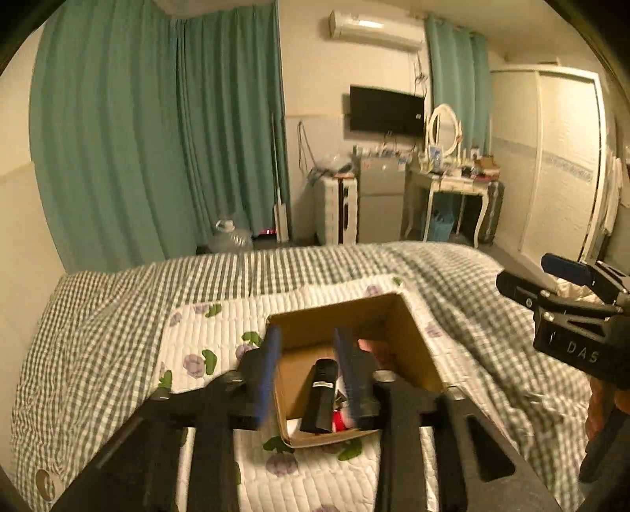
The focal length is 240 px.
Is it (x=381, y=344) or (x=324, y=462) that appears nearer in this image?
(x=324, y=462)

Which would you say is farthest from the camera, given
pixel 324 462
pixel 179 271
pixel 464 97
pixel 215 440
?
pixel 464 97

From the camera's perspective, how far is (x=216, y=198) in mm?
2092

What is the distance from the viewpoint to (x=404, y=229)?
7.393 ft

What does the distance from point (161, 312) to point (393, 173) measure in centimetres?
184.6

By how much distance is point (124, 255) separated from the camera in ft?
3.401

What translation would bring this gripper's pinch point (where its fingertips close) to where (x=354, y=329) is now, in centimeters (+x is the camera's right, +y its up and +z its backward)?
(9.0, -7.4, -29.2)

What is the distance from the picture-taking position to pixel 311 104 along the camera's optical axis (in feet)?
5.693

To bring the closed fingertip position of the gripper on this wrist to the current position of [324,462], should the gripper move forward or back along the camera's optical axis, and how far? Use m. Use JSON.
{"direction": "forward", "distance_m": 0.133}

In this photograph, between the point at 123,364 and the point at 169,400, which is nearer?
the point at 169,400

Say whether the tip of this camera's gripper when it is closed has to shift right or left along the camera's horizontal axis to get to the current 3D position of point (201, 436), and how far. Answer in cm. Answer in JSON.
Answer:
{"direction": "left", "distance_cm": 2.7}

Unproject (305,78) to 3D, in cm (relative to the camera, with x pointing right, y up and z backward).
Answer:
(0.3, 163.5, -160.4)

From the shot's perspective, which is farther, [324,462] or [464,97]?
[464,97]

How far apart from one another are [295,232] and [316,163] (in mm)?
696

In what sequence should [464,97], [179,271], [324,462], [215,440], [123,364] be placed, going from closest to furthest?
[215,440], [324,462], [123,364], [179,271], [464,97]

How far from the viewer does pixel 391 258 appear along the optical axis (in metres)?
0.620

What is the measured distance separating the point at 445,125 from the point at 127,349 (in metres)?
2.674

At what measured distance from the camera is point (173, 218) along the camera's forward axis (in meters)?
1.638

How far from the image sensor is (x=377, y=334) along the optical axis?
435 millimetres

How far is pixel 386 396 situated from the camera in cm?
6.6

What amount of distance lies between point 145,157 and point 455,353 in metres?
1.751

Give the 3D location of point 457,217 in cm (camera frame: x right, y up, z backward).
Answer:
(164.9, 56.5, -220.7)

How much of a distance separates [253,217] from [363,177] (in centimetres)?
107.9

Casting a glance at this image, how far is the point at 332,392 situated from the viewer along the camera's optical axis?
315 mm

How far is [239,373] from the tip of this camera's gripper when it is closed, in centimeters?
5.6

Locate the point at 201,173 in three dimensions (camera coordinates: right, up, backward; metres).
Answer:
(-0.953, 0.883, -1.944)

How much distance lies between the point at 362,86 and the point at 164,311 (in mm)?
2156
